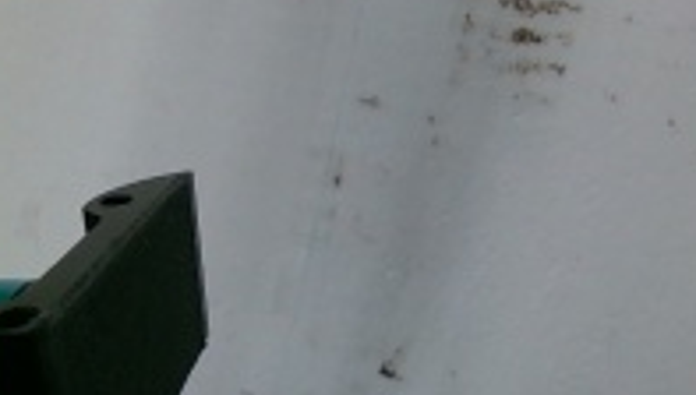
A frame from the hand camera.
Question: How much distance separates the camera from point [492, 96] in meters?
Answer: 0.271 meters

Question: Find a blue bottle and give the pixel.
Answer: The camera can't see the blue bottle from here.

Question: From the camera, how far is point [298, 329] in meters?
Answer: 0.298 meters

